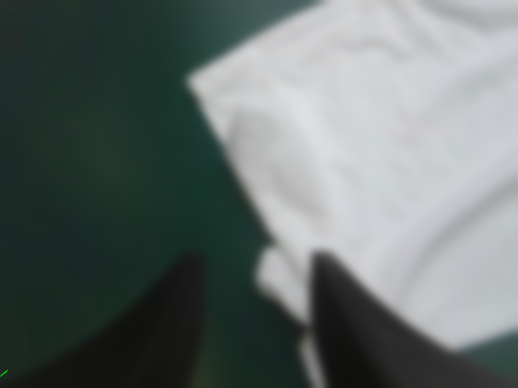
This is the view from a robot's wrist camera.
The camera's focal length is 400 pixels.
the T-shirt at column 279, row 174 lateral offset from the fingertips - right by 2.0 cm
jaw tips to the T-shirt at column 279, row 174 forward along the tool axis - 20.8 cm
